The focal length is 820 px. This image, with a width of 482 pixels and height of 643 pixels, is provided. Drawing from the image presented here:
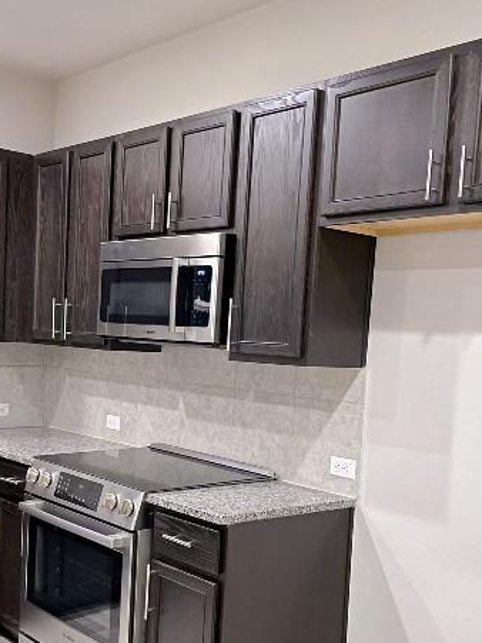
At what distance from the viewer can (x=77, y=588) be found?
3.17 m

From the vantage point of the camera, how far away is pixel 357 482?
308cm

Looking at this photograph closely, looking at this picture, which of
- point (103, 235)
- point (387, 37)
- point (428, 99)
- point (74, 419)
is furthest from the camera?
point (74, 419)

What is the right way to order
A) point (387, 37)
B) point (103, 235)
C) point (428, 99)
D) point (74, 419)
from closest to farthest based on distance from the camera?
1. point (428, 99)
2. point (387, 37)
3. point (103, 235)
4. point (74, 419)

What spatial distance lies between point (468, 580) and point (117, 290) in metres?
1.88

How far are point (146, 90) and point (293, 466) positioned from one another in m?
2.01

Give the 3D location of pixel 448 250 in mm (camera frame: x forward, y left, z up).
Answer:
(2873, -700, 236)

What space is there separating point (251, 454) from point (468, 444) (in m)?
0.99

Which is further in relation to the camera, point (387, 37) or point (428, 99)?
point (387, 37)

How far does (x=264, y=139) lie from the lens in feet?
10.1

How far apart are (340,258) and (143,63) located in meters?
1.76

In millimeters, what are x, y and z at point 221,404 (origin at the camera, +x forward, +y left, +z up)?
(3599, 85, -365)

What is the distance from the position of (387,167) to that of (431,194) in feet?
0.70

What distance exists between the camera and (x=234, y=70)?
367 centimetres

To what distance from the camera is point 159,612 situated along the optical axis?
287 centimetres

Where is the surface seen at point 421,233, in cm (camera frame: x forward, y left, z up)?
(295, -62, 30)

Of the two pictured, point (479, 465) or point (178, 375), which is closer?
point (479, 465)

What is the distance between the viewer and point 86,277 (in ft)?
12.7

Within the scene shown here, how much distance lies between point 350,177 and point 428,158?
311 mm

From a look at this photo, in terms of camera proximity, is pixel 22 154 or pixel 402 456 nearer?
pixel 402 456

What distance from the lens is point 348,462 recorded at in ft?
10.2

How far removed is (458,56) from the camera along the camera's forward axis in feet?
8.26

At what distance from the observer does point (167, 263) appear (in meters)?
3.34
